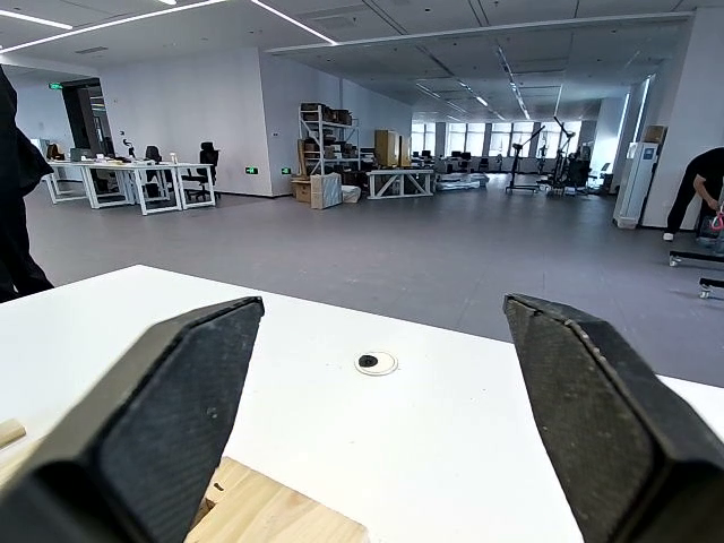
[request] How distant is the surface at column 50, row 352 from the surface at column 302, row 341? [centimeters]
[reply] The surface at column 302, row 341 and the surface at column 50, row 352 sit about 34.8 cm from each other.
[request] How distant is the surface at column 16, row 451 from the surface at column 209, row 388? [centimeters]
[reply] The surface at column 209, row 388 and the surface at column 16, row 451 sit about 41.4 cm from each other.
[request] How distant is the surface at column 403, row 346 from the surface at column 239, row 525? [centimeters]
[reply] The surface at column 239, row 525 and the surface at column 403, row 346 sit about 30.4 cm from each other.
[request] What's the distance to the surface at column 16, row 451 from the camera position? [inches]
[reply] The surface at column 16, row 451 sits 12.5 in from the camera.
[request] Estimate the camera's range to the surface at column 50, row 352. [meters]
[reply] Measured from the camera, the surface at column 50, row 352 is 0.480 m away.
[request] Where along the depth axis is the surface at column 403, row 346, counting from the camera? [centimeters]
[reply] From the lens, the surface at column 403, row 346 is about 49.9 cm away.
